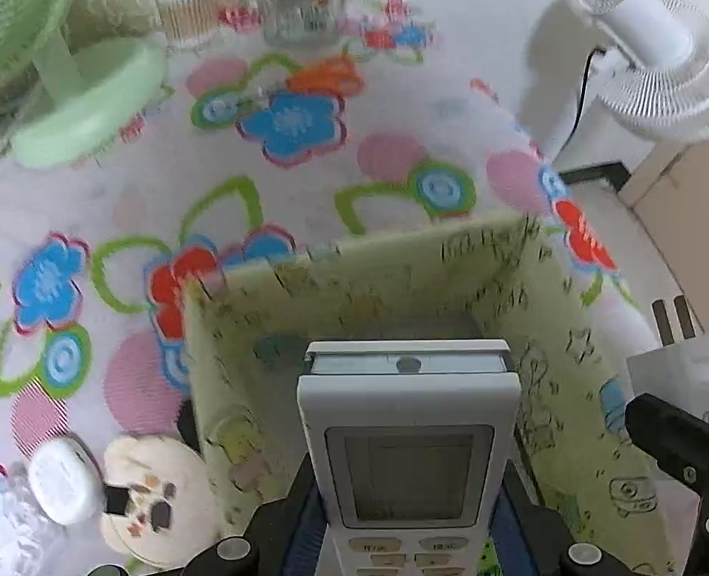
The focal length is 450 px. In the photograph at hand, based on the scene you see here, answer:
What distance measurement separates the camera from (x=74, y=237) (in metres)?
0.288

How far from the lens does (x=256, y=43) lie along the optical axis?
383mm

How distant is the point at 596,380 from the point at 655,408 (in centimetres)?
4.6

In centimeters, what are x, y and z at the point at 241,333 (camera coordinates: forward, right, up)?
(19.1, -5.0, -1.9)

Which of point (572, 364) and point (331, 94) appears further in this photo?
point (331, 94)

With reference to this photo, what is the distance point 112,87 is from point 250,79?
131mm

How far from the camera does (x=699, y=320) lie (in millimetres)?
1062

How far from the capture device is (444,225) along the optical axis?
179mm

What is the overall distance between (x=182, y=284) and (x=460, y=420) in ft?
0.764

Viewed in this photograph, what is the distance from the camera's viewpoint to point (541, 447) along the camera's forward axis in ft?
0.641

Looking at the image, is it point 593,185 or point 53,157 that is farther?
point 593,185

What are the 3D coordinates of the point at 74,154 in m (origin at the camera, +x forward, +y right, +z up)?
(0.321, -0.247, 0.125)

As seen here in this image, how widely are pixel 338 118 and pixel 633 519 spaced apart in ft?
1.074

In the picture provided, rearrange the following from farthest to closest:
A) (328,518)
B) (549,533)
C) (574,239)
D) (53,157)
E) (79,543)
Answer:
1. (53,157)
2. (574,239)
3. (79,543)
4. (328,518)
5. (549,533)

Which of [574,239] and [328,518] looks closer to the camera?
[328,518]

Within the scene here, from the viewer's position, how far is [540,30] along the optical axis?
2.019 feet

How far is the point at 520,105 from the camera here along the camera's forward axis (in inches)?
31.33

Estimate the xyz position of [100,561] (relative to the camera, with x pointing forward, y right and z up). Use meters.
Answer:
(0.196, -0.159, -0.154)

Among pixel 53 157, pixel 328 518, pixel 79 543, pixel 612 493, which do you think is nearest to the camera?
pixel 328 518

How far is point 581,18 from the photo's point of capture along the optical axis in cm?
59.8

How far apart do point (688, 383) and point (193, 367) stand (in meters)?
0.166

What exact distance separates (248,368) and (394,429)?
137 mm

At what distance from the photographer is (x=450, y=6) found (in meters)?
0.536
